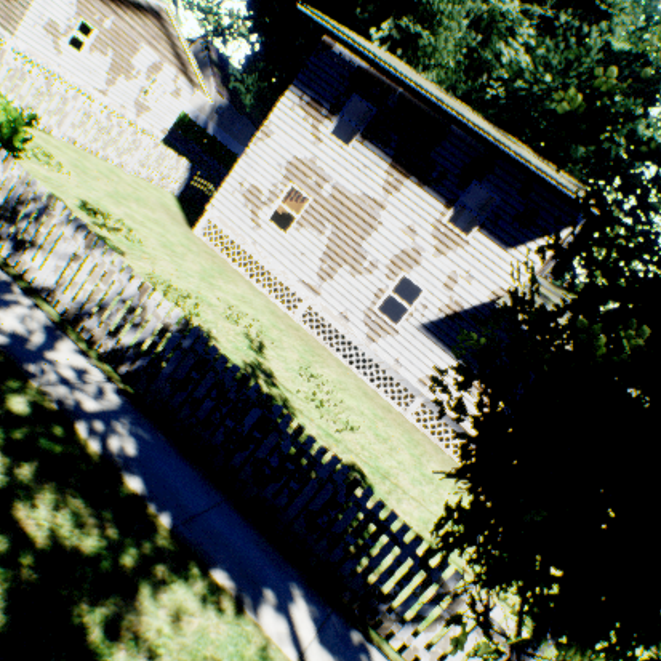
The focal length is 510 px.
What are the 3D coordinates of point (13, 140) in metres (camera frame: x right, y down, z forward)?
(-5.05, -3.03, 8.73)

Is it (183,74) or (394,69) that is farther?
(183,74)

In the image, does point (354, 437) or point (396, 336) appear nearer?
point (354, 437)

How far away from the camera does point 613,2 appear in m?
30.1

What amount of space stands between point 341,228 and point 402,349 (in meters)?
4.51

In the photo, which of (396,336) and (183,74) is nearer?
(396,336)

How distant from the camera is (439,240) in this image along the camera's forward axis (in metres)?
16.0

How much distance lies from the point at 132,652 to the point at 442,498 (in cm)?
915

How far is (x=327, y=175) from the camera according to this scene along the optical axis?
1736 cm

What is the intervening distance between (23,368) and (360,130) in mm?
13824

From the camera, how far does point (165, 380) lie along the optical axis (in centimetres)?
701

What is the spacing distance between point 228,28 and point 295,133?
5102cm

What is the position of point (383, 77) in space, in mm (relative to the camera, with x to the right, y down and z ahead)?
(1758, -8126, 16889)

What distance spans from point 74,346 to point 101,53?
25.3 metres

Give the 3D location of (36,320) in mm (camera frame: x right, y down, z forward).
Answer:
(-3835, -111, 6988)

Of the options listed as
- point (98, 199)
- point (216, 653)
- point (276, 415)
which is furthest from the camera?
point (98, 199)

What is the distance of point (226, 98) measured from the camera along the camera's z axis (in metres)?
68.8

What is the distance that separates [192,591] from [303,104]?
16466mm

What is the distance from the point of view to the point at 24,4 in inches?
920

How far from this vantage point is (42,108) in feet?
54.0

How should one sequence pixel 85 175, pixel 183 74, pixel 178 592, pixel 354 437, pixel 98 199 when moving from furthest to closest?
pixel 183 74 → pixel 85 175 → pixel 98 199 → pixel 354 437 → pixel 178 592

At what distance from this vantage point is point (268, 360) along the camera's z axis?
39.9ft

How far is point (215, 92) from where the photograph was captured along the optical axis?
2638 inches
